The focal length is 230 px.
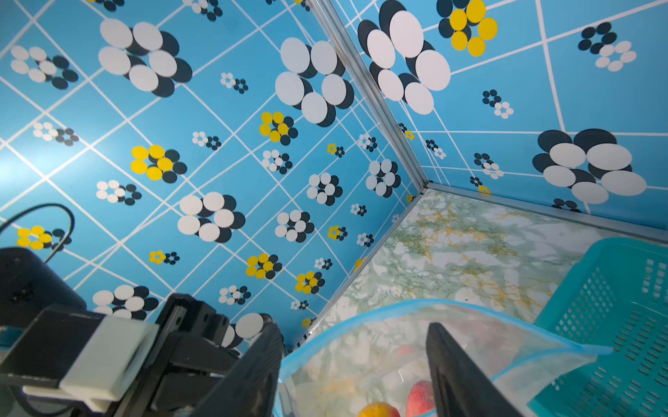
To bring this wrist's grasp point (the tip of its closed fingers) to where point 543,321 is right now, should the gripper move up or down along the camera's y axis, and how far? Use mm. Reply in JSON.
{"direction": "down", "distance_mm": 105}

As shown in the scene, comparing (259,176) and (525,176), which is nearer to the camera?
(525,176)

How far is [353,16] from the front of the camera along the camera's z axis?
1.880ft

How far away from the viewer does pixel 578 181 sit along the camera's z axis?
0.452 m

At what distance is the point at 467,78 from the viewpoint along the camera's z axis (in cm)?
47.2

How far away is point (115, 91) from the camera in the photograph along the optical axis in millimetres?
486

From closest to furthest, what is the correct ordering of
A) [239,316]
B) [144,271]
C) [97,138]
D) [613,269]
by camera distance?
[613,269]
[97,138]
[144,271]
[239,316]

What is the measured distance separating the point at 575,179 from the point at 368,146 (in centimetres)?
50.3

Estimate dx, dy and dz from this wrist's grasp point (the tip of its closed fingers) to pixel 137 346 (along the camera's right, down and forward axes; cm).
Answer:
(-11.4, 2.1, 3.1)

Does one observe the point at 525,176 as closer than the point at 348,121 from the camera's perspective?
Yes

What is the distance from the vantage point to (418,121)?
666 mm

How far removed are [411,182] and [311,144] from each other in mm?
401

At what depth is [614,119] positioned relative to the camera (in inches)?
13.79

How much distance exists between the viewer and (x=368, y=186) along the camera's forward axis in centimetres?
79.4

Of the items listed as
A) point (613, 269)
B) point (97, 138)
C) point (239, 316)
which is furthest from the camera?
point (239, 316)

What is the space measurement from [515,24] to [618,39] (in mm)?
125

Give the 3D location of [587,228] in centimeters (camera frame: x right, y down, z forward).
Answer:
(48.0, 4.7, 46.6)

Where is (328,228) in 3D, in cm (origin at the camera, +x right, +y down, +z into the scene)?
(-6.0, 7.5, 75.9)

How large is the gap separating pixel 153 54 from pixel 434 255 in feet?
2.607

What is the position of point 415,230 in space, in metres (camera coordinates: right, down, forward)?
(0.216, 0.077, 0.739)

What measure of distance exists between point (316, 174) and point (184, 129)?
340 mm

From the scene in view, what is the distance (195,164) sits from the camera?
569 mm

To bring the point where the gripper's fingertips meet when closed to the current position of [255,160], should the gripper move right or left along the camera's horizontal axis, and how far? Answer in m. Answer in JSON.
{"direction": "left", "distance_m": 0.246}

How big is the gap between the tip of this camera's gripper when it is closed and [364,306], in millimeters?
600

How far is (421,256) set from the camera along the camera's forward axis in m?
0.657

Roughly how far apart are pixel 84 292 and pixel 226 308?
300mm

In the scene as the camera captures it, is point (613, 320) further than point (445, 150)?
No
